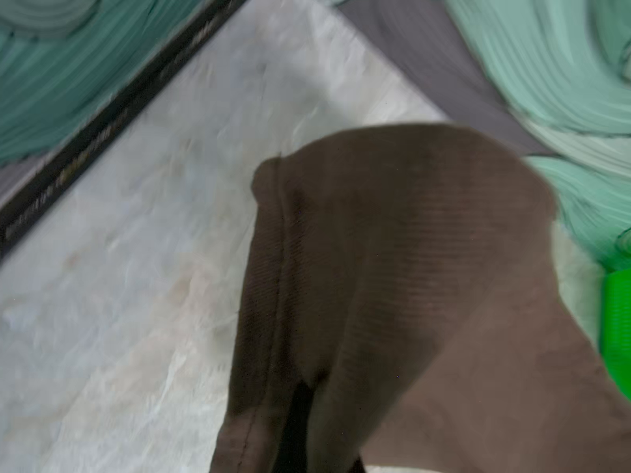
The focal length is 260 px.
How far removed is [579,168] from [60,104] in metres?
0.630

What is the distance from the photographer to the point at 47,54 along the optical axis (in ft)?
0.628

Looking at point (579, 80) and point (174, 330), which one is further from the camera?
point (579, 80)

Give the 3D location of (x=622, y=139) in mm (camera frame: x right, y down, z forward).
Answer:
(399, -118, 354)

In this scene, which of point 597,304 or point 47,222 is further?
point 597,304

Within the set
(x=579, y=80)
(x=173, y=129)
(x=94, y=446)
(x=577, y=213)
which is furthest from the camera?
(x=577, y=213)

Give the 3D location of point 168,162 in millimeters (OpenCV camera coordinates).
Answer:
(-132, -62, 239)

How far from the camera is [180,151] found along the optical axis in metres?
0.245

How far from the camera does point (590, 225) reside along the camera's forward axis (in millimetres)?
465

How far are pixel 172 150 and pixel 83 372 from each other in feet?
0.583

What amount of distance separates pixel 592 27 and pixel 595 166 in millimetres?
189

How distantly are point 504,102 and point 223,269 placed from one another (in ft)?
1.386

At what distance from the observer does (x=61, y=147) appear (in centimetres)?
23.7

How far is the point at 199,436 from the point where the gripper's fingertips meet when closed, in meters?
0.171

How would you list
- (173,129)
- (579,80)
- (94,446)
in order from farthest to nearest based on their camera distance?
(579,80) → (173,129) → (94,446)

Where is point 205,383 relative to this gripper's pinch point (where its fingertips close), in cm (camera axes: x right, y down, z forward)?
(-8.8, 5.9, 12.1)

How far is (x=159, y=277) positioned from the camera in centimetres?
21.7

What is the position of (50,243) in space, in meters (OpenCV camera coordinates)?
(-0.197, 0.005, 0.195)

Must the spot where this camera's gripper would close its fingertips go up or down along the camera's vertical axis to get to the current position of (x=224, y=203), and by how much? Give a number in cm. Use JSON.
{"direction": "up", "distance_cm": 8.2}

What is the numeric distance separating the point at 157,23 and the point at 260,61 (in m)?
0.104

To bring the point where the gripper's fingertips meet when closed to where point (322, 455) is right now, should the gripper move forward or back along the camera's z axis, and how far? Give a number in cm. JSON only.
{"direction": "back", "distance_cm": 3.0}

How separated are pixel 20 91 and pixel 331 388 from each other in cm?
27.5

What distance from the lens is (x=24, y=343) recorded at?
0.582 ft

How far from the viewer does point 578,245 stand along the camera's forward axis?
477 millimetres

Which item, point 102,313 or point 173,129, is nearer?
point 102,313

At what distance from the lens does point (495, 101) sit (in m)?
0.379

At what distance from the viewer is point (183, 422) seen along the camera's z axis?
0.663ft
